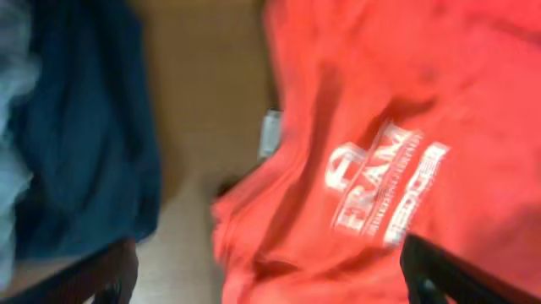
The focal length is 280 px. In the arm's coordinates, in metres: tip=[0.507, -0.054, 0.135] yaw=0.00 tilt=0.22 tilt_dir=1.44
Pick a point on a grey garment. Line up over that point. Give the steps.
Grey garment: at (19, 68)
Going straight down, the gripper lands at: (265, 153)
Gap right in the picture: about -0.138 m
Gap up in the picture: about 0.063 m
Picture right, in the arm's axes = (cos(yaw), sin(yaw)) = (cos(0.00), sin(0.00)) = (1.000, 0.000)
Picture up, in the arm's axes = (-sin(yaw), cos(yaw)) = (0.000, 1.000)
Move = gap right * picture right + gap up * picture up = -0.138 * (1.000, 0.000) + 0.063 * (0.000, 1.000) = (-0.138, 0.063) m
Goal = tip + move = (0.507, -0.054) + (-0.138, 0.063) = (0.369, 0.009) m
Length of the move = sqrt((-0.138)^2 + 0.063^2) = 0.152 m
Lined up already (within 0.02 m)? 0.152 >= 0.02, so no
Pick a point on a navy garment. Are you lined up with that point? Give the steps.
Navy garment: at (81, 125)
Going straight down, the gripper lands at: (265, 153)
Gap right in the picture: about -0.124 m
Gap up in the picture: about 0.029 m
Picture right, in the arm's axes = (cos(yaw), sin(yaw)) = (cos(0.00), sin(0.00)) = (1.000, 0.000)
Picture up, in the arm's axes = (-sin(yaw), cos(yaw)) = (0.000, 1.000)
Move = gap right * picture right + gap up * picture up = -0.124 * (1.000, 0.000) + 0.029 * (0.000, 1.000) = (-0.124, 0.029) m
Goal = tip + move = (0.507, -0.054) + (-0.124, 0.029) = (0.383, -0.025) m
Length of the move = sqrt((-0.124)^2 + 0.029^2) = 0.127 m
Lined up (within 0.02 m)? 0.127 >= 0.02, so no
